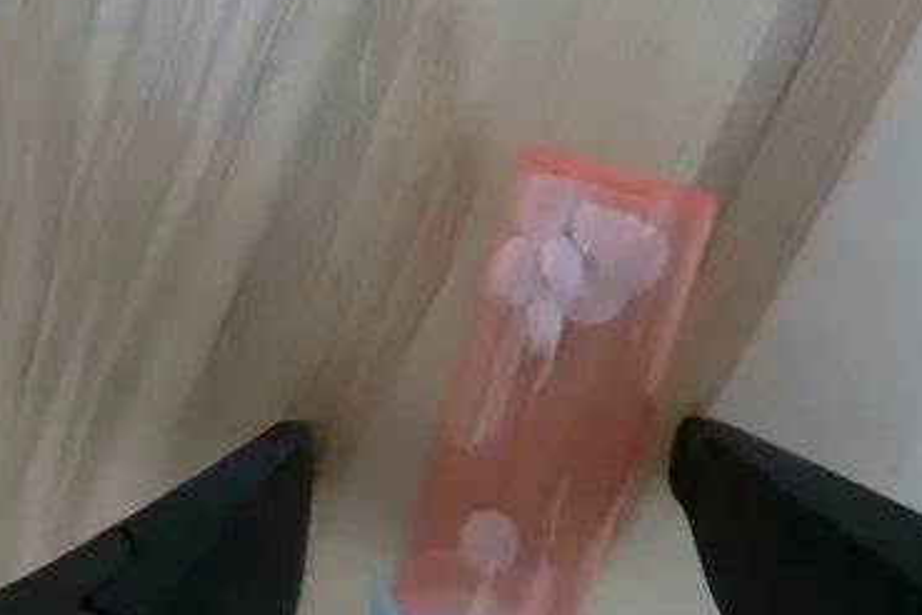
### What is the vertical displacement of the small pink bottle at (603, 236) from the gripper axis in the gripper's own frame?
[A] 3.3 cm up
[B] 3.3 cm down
[A]

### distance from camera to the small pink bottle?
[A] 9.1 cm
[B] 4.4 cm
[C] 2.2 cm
[A]

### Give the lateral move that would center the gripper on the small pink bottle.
1.0 cm right.

